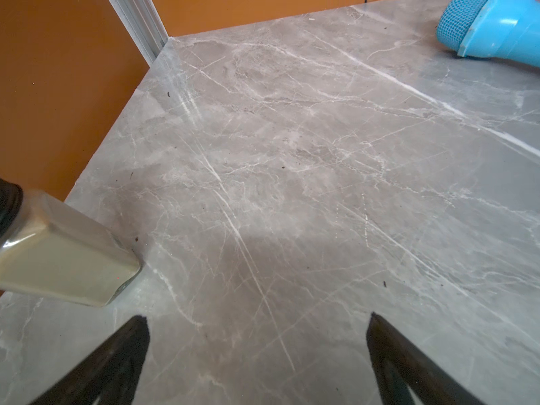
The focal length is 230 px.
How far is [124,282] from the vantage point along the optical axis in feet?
0.583

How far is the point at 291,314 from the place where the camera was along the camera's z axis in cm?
15.0

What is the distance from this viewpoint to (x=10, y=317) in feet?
0.609

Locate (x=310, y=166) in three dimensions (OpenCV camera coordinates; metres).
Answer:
(0.035, -0.030, 0.203)

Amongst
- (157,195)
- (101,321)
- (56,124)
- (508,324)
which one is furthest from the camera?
(56,124)

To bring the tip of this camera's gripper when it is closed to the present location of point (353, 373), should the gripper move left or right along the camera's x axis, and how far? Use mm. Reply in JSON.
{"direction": "right", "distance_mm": 53}

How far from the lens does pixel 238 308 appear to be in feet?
0.516

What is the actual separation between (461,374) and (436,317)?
0.025m

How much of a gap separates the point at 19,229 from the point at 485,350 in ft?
0.826

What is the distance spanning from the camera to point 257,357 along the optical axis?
0.466 feet

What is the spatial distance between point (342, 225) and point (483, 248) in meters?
0.083

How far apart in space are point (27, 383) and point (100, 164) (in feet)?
0.650

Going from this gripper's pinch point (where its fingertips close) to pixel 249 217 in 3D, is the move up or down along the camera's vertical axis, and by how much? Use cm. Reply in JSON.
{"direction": "up", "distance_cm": 3.8}

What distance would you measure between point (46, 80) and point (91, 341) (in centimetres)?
27.4

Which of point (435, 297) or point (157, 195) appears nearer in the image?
point (435, 297)

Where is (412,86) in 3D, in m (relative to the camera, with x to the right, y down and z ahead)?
(0.137, -0.105, 0.226)

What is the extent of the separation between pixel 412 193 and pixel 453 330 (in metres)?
0.084

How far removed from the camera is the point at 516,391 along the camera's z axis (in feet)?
0.389

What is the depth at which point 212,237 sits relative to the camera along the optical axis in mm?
188

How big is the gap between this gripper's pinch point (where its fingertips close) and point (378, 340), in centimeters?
5.0

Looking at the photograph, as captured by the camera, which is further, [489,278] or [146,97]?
[146,97]

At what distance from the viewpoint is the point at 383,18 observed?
0.289 meters

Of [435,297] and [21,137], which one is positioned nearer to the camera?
[435,297]

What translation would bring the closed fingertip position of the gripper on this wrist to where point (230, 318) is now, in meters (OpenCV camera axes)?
(-0.021, 0.025, 0.061)

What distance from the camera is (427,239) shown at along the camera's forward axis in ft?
0.518

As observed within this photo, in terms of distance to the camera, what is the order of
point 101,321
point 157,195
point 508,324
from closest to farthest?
point 508,324 → point 101,321 → point 157,195

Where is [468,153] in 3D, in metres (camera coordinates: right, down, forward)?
(0.151, -0.035, 0.182)
